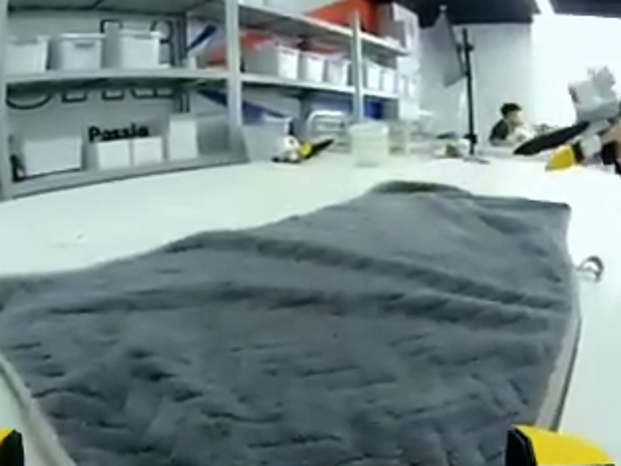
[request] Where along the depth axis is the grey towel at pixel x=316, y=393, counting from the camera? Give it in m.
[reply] 0.16 m.
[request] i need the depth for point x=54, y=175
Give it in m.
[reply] 1.97 m.
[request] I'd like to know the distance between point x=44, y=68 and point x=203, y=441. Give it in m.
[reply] 2.35 m.
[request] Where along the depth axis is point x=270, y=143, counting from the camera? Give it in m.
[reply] 2.73 m.
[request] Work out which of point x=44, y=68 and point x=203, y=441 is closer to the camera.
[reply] Point x=203, y=441.
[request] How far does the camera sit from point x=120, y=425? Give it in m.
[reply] 0.13 m.
